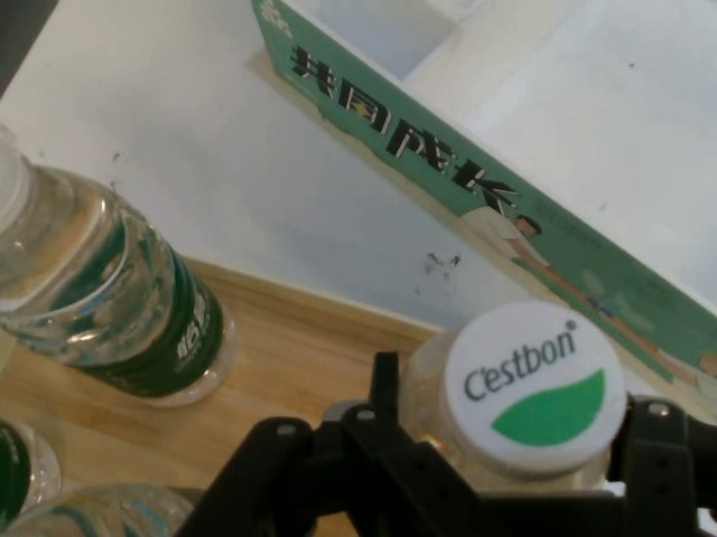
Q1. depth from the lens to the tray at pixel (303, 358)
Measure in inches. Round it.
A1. 13 inches

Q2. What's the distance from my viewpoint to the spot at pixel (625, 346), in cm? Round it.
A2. 32 centimetres

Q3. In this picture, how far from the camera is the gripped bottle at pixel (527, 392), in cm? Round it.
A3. 13 centimetres

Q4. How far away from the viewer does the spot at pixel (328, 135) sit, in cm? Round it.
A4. 39 centimetres

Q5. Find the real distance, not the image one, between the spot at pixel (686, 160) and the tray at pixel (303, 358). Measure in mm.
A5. 225 millimetres

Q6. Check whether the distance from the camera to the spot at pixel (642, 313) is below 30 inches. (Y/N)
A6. Y

